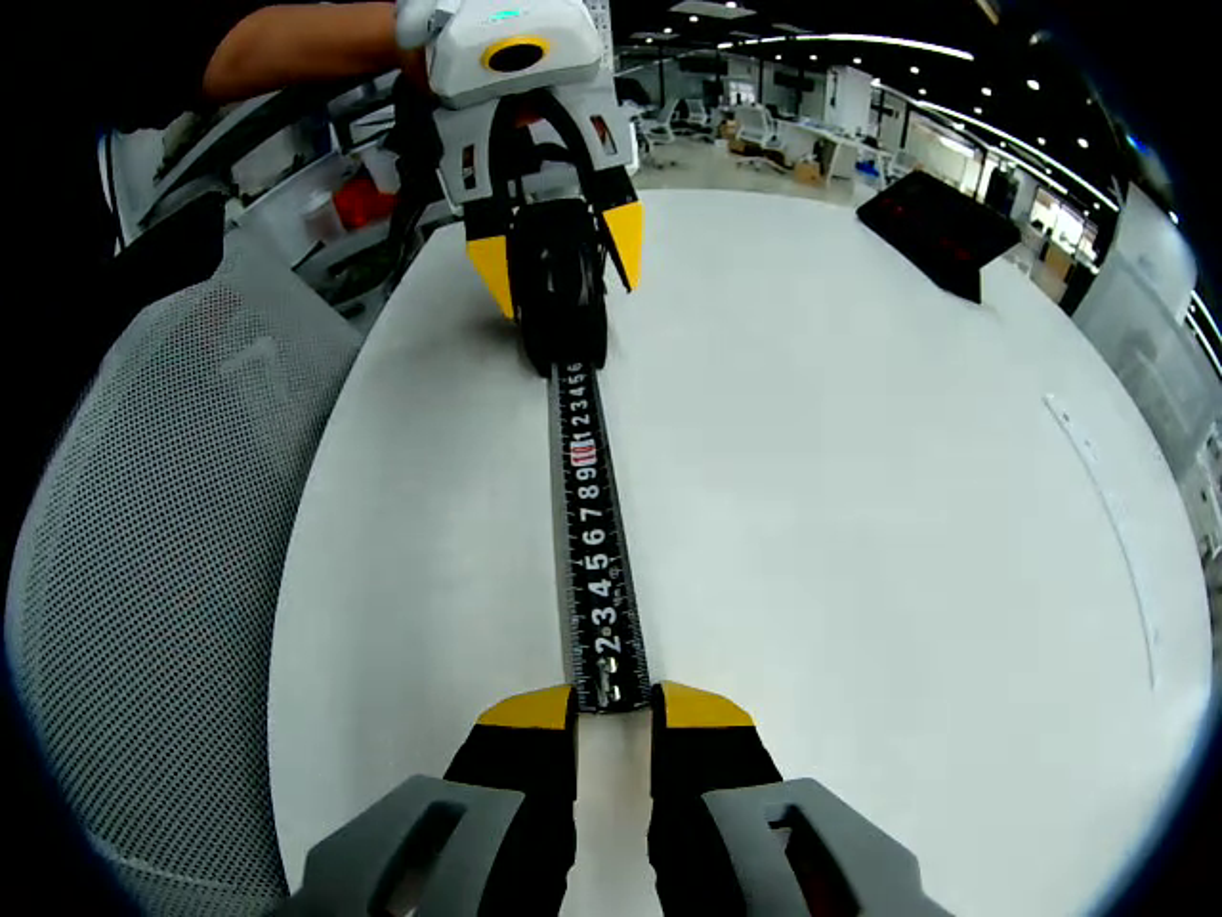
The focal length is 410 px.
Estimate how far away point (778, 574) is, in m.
0.148
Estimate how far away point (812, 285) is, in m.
0.272
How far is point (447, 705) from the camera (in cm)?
12.5
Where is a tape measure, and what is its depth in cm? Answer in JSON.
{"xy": [608, 663], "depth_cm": 12.0}
